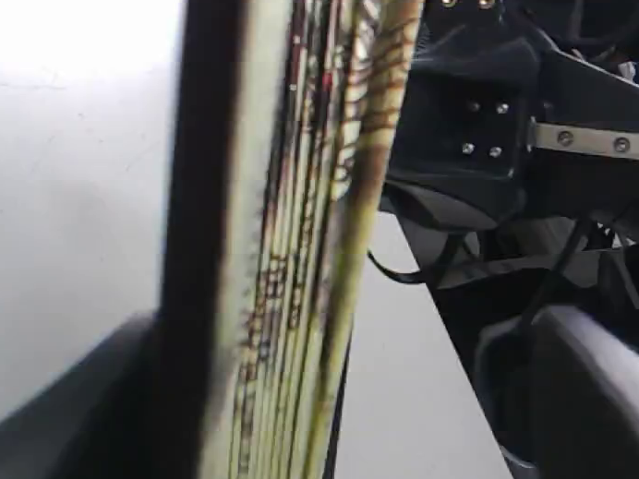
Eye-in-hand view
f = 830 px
Can you tell me which is farther away, the spot at (131, 236) or the spot at (467, 179)?

spot at (131, 236)

So how far away from us is the spot at (129, 7) in this picture? (in mm) Digits only.

441

Would you say the spot at (439, 422) is behind the spot at (586, 102), depth-wise, from the camera's view?

Yes.

So which is further, the spot at (78, 127) or the spot at (510, 111)?

spot at (78, 127)

Work out how far the spot at (439, 422) is from the spot at (129, 7). (in mm) Digits only.

368

Estimate the true distance between the spot at (78, 127) and the spot at (586, 102). (in mm) Digits only.

230

Calculate the distance from the spot at (131, 236) to the spot at (467, 179). (in mm) Digits only.

205

